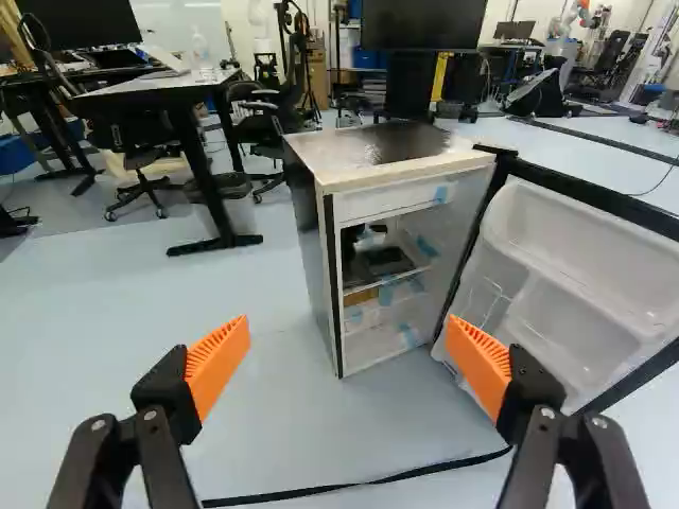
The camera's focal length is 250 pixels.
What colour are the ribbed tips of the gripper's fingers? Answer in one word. Orange
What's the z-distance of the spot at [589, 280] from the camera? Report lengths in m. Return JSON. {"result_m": 0.50}
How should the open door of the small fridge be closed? Swing it gently toward the cabinet by its outer edge, keeping the shelves inside clear of it.
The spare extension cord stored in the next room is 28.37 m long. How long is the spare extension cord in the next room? 28.37 m
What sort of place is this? A robotics lab or workshop
